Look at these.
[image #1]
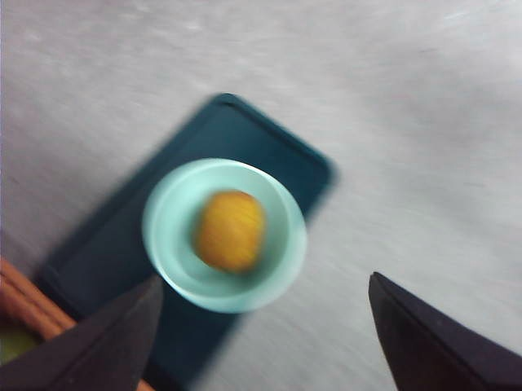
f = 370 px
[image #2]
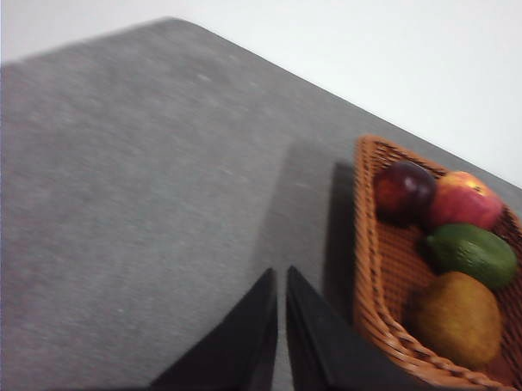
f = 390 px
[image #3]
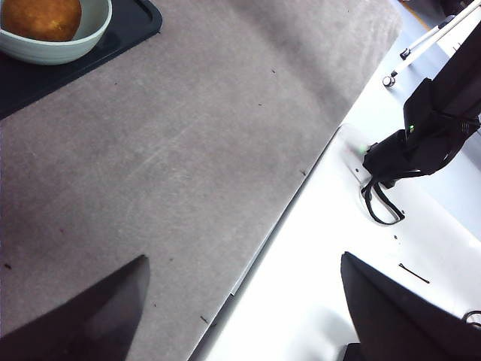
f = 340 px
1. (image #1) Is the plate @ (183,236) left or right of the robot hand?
Left
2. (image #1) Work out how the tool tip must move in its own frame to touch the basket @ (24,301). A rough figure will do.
163 millimetres to the left, 83 millimetres down, 103 millimetres forward
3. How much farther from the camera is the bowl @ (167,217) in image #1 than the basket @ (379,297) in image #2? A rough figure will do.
87 millimetres
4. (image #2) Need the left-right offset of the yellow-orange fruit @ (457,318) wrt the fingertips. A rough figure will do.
114 millimetres to the right
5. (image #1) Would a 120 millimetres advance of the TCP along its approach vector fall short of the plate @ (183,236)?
Yes
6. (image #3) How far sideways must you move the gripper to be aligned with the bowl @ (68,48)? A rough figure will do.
154 millimetres to the left
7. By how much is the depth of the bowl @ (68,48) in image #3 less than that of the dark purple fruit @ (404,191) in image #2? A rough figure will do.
76 millimetres
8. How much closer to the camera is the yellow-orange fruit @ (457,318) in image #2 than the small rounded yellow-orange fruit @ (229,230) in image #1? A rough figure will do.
47 millimetres
